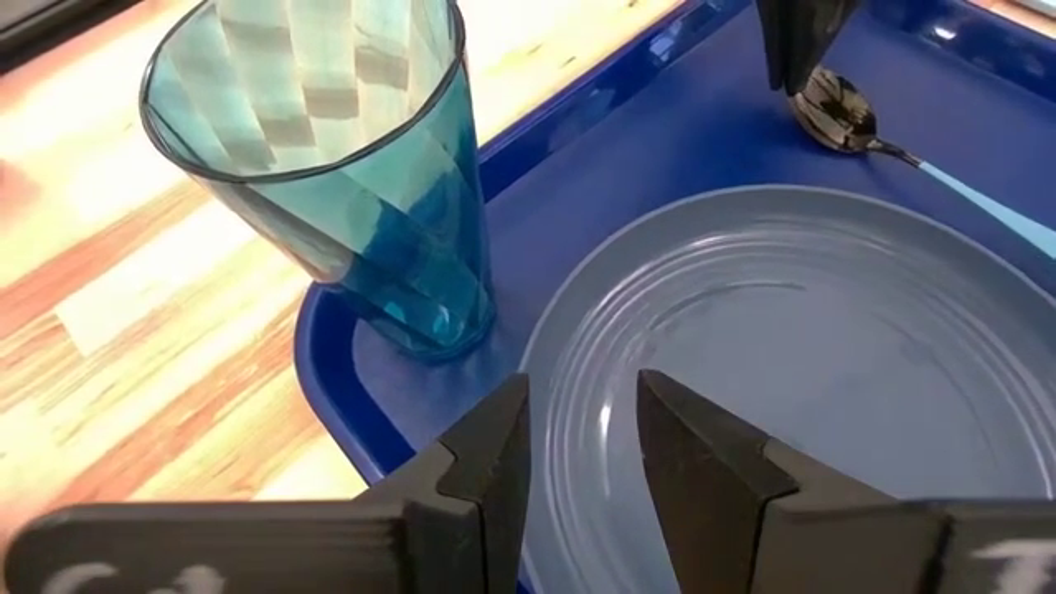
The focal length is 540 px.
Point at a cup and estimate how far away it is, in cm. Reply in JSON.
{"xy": [306, 106], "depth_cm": 19.4}
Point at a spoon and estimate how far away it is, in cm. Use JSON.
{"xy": [830, 106], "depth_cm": 31.3}
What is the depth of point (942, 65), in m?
0.348
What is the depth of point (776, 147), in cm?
32.8
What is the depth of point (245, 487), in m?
0.259
